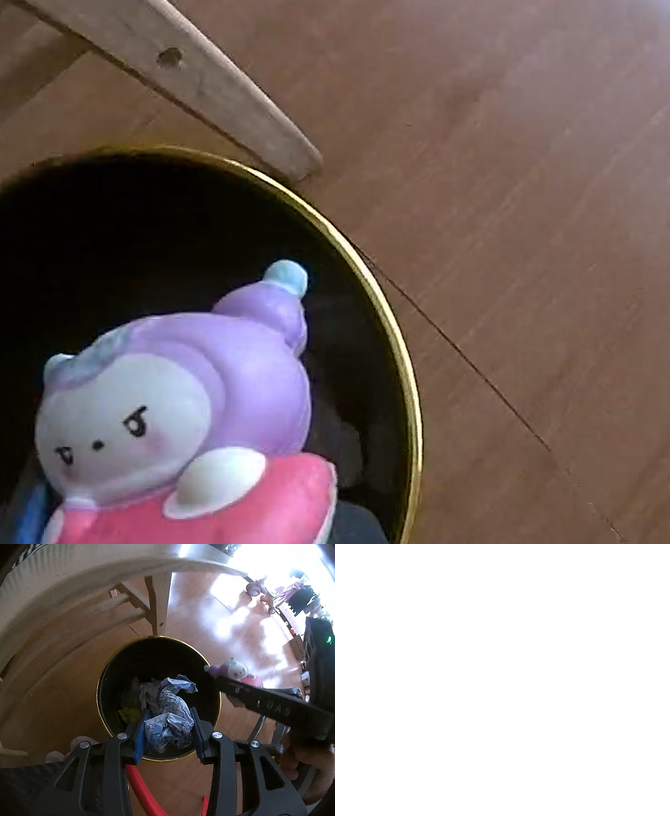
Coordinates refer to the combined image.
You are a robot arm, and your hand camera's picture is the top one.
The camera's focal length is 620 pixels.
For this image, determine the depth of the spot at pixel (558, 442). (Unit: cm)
46.3 centimetres
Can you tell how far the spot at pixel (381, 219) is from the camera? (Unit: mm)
525 millimetres
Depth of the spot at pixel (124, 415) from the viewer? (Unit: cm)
9.1 centimetres
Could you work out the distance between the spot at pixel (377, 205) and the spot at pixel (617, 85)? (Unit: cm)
28.8 centimetres
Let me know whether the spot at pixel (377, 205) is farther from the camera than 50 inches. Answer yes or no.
no
